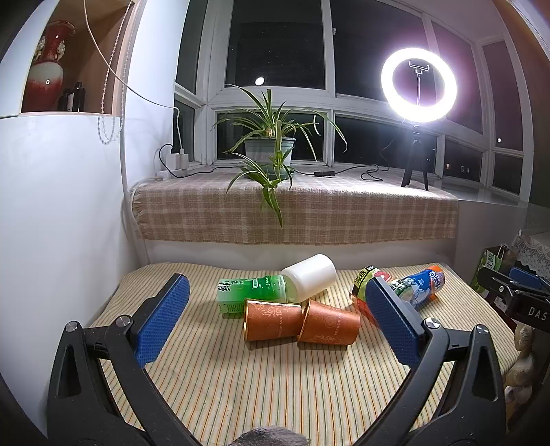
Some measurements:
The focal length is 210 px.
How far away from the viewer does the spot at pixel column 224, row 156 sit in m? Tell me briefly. Somewhere near 1.196 meters.
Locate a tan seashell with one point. This photo doesn't show any tan seashell.
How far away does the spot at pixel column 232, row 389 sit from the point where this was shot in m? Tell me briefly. Roughly 0.201 meters.
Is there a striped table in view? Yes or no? Yes
